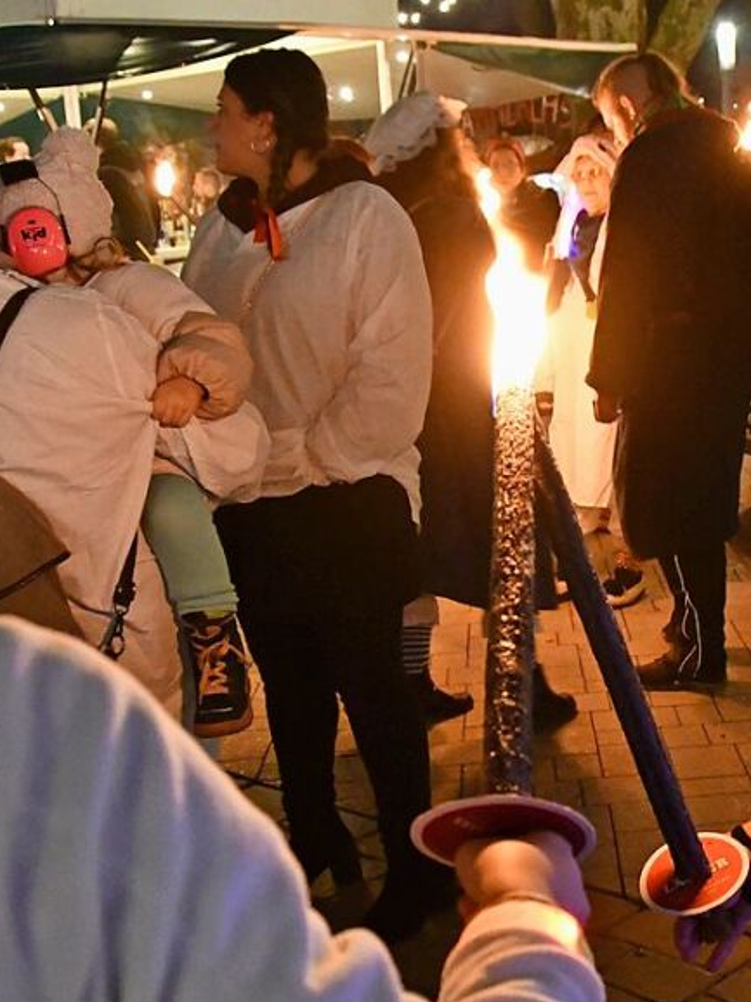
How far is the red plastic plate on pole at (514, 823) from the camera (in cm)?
130.4
